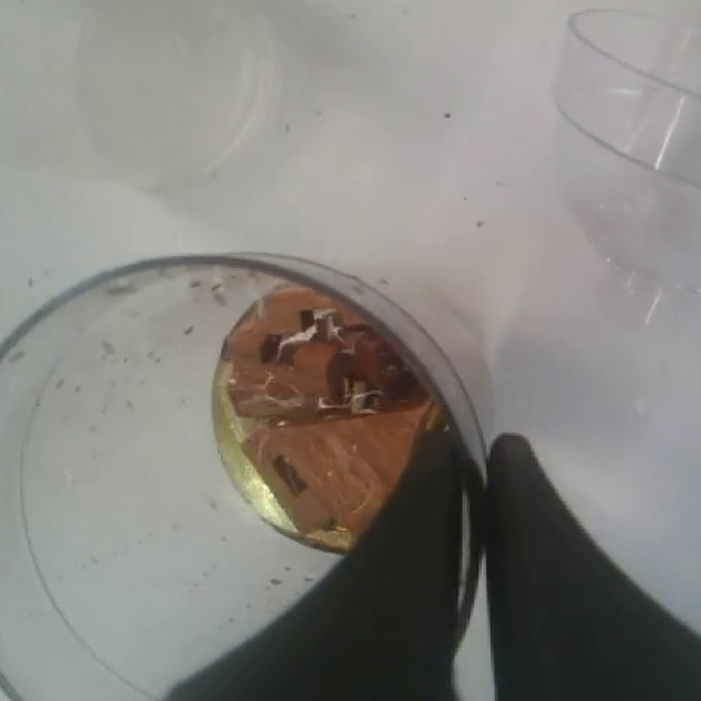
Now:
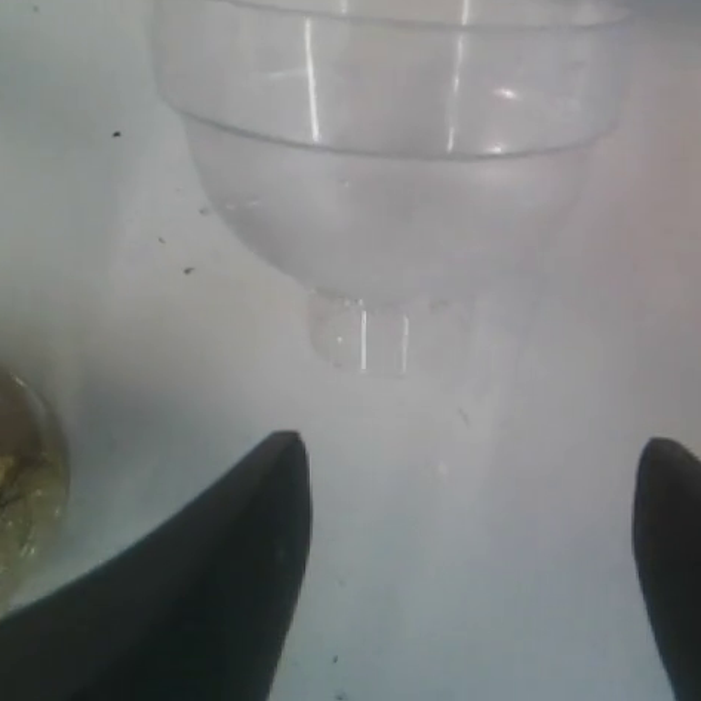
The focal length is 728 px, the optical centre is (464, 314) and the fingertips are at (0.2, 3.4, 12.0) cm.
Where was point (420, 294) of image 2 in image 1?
[684, 280]
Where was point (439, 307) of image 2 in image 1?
[689, 287]
